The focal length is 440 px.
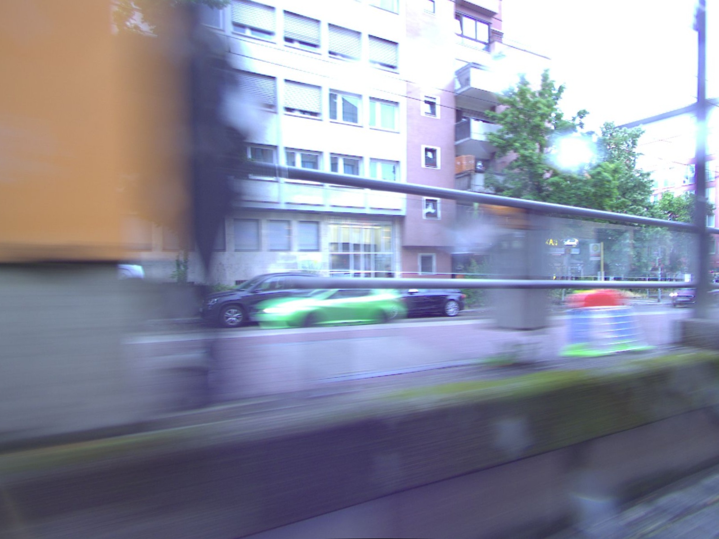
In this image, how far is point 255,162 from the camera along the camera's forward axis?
1.92 meters

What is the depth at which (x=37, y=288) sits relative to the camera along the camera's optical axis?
122 centimetres

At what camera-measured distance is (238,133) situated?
185 cm

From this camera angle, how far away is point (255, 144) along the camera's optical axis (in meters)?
2.00

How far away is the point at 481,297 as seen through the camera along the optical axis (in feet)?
8.19

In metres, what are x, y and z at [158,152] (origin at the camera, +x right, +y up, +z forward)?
(-0.80, 0.45, 1.83)

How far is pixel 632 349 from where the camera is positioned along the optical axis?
297cm

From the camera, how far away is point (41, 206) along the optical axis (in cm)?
126

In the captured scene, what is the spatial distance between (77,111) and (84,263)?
42cm

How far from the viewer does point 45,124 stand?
1286 mm

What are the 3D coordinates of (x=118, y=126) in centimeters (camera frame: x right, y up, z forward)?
(-70, 40, 134)

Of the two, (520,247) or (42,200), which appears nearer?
(42,200)

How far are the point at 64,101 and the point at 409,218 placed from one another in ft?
76.9

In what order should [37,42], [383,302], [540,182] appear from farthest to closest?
[540,182] → [383,302] → [37,42]

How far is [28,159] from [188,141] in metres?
0.43

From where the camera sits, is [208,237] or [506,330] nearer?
[208,237]

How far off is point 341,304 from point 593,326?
9.28 m

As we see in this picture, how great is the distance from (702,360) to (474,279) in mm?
1997

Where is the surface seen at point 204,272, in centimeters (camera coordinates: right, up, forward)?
(-52, -1, 152)

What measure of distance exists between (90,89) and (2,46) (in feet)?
0.72

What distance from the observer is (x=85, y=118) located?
56.0 inches

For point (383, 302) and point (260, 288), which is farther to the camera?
point (383, 302)

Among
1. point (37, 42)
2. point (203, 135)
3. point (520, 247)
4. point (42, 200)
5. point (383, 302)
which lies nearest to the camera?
point (37, 42)
